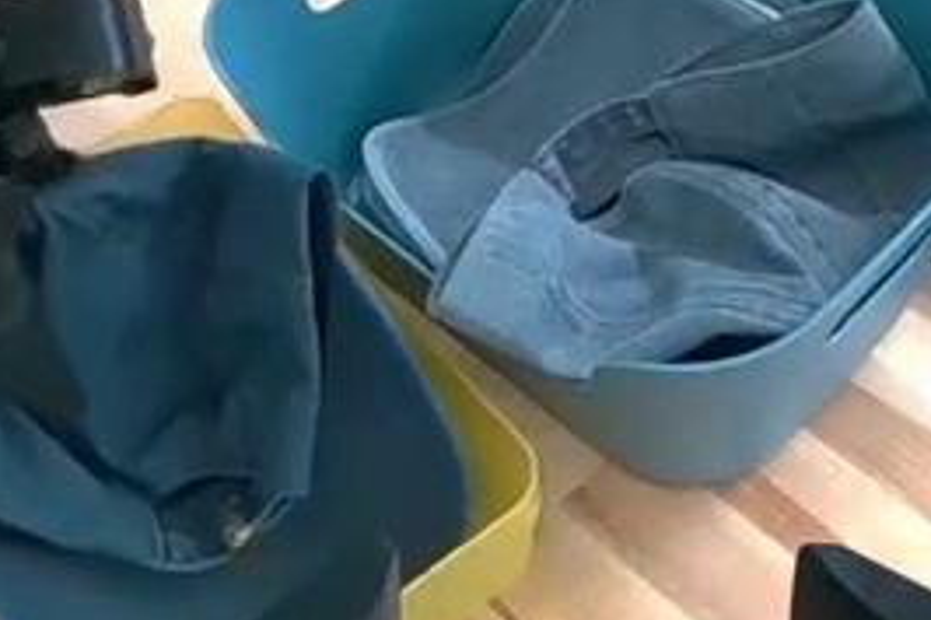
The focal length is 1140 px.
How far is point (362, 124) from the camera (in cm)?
52.2
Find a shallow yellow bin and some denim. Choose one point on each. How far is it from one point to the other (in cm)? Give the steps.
Shallow yellow bin: at (481, 569), depth ≈ 39.1 cm
Denim: at (124, 481), depth ≈ 37.4 cm
Difference in the image plane ≈ 12.2 cm
Depth difference = 39.1 - 37.4 = 1.7 cm
Distance = sqrt(difference in the image plane^2 + depth difference^2) = sqrt(12.2^2 + 1.7^2) = 12.3 cm
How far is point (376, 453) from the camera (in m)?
0.391
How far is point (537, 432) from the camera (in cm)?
46.0
